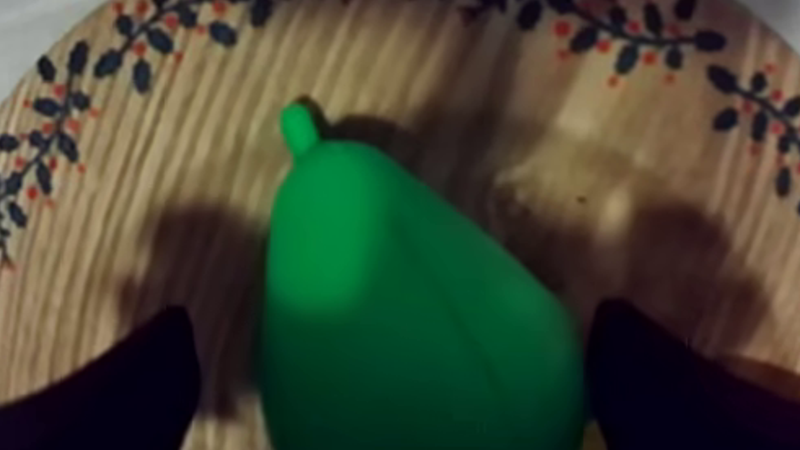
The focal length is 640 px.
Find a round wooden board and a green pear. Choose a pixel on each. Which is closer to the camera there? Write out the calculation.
Round wooden board: pixel (98, 118), depth ≈ 13.9 cm
Green pear: pixel (408, 323), depth ≈ 9.6 cm
Compare the depths: 9.6 < 13.9
Closer: green pear
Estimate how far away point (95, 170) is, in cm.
14.0
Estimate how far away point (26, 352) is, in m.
0.143
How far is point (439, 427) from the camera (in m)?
0.093
